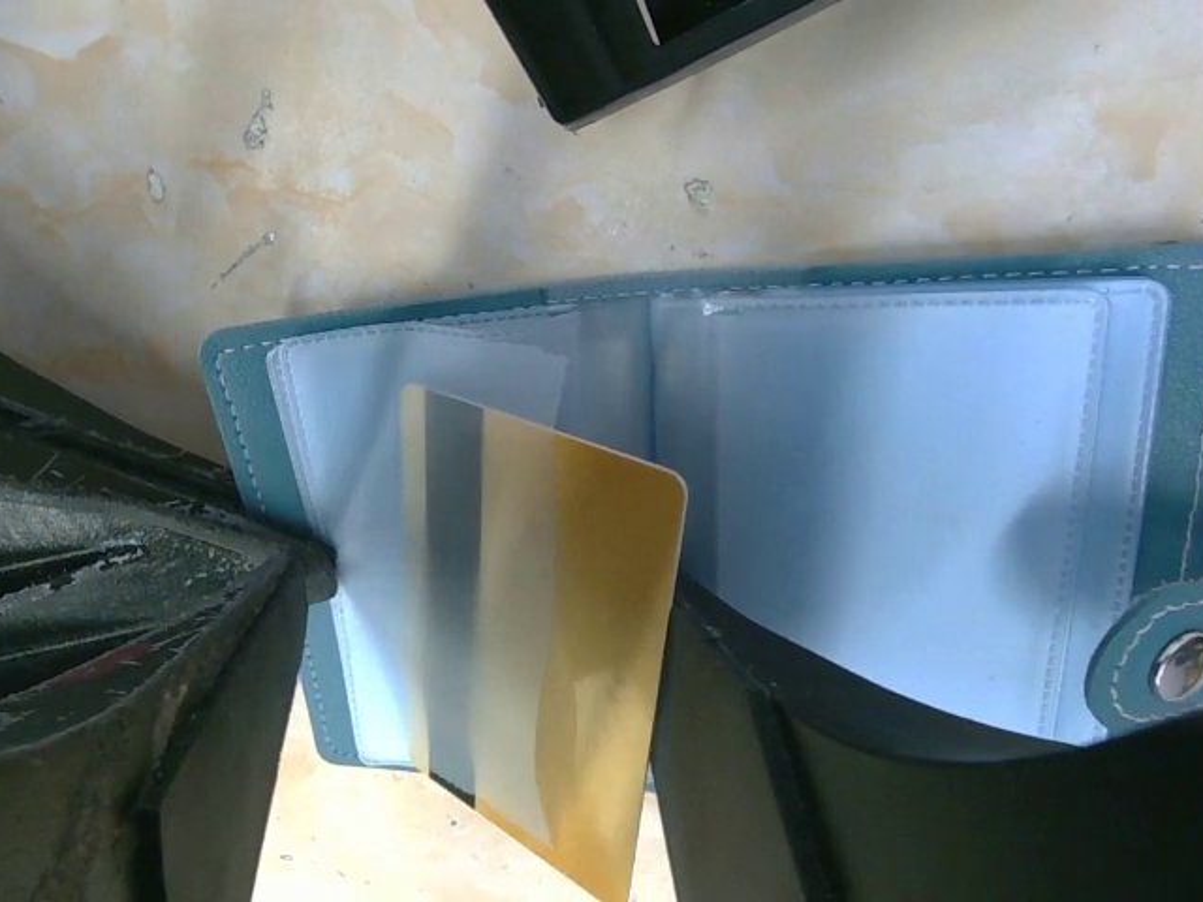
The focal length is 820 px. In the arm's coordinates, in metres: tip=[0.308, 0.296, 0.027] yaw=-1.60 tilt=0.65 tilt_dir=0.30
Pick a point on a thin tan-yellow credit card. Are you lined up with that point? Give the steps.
Thin tan-yellow credit card: pixel (540, 658)
Going straight down, the gripper lands at: (469, 568)
Offset right in the image ≈ 0.015 m
Offset up in the image ≈ -0.009 m
Image right, in the arm's axes = (cos(yaw), sin(yaw)) = (cos(-1.60), sin(-1.60)) = (-0.029, -1.000)
Image up, in the arm's axes = (-sin(yaw), cos(yaw)) = (1.000, -0.029)
Move = offset right * image right + offset up * image up = 0.015 * (-0.029, -1.000) + (-0.009) * (1.000, -0.029) = (-0.009, -0.015) m
New position = tip + move = (0.308, 0.296) + (-0.009, -0.015) = (0.299, 0.281) m
Distance to move = sqrt((-0.009)^2 + (-0.015)^2) = 0.017 m
Lined up (within 0.02 m)? 0.017 < 0.02, so yes
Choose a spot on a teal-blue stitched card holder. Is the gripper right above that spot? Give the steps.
Teal-blue stitched card holder: pixel (897, 489)
Going straight down, the gripper lands at: (469, 568)
Offset right in the image ≈ 0.070 m
Offset up in the image ≈ 0.020 m
Image right, in the arm's axes = (cos(yaw), sin(yaw)) = (cos(-1.60), sin(-1.60)) = (-0.029, -1.000)
Image up, in the arm's axes = (-sin(yaw), cos(yaw)) = (1.000, -0.029)
Move = offset right * image right + offset up * image up = 0.070 * (-0.029, -1.000) + 0.020 * (1.000, -0.029) = (0.018, -0.071) m
New position = tip + move = (0.308, 0.296) + (0.018, -0.071) = (0.326, 0.225) m
Distance to move = sqrt(0.018^2 + (-0.071)^2) = 0.073 m
Lined up (within 0.02 m)? 0.073 >= 0.02, so no
